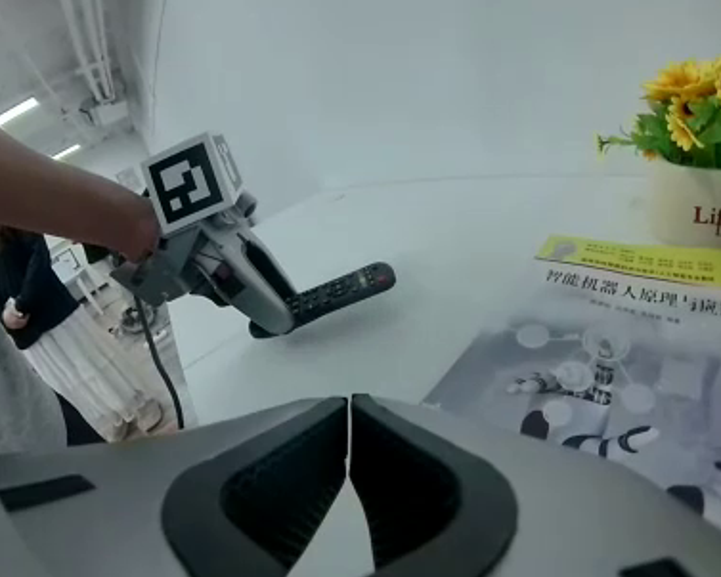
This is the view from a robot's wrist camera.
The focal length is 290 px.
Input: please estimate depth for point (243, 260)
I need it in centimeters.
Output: ~24.1 centimeters
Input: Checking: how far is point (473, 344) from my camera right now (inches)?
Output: ~7.9 inches
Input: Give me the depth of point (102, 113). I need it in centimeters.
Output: ~288.0 centimeters
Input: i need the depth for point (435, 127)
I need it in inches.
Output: ~21.3 inches
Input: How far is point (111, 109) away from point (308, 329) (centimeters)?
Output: ~521.3 centimeters
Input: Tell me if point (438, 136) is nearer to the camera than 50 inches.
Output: Yes
